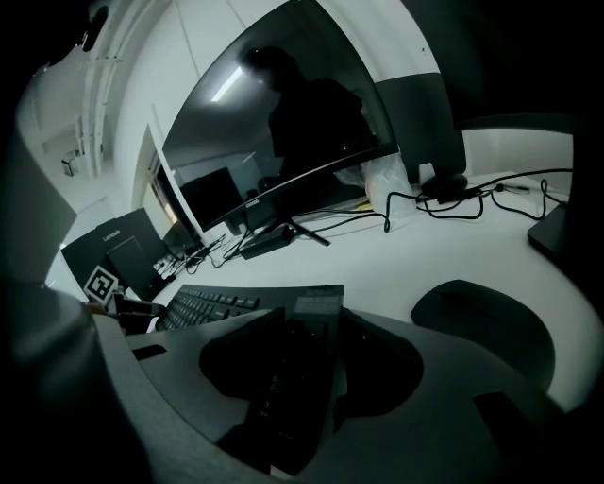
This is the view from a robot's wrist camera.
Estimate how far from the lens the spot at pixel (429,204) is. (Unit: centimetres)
The depth is 20.7 centimetres.
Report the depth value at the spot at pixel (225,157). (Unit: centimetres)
Somewhere near 27.9 centimetres.
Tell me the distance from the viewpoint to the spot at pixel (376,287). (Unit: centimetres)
I'd estimate 13.3 centimetres.
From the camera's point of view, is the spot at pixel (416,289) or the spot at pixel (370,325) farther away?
The spot at pixel (416,289), it's more distant.
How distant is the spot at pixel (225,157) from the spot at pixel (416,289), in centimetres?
41.4 centimetres
